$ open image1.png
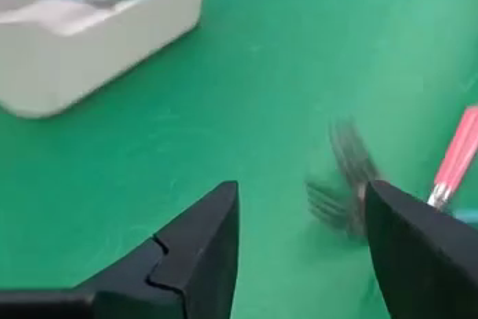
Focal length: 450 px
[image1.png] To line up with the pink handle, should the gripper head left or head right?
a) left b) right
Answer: b) right
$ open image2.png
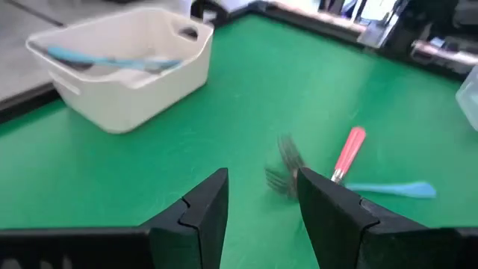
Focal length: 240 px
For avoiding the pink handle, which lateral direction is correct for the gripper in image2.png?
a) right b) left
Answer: b) left
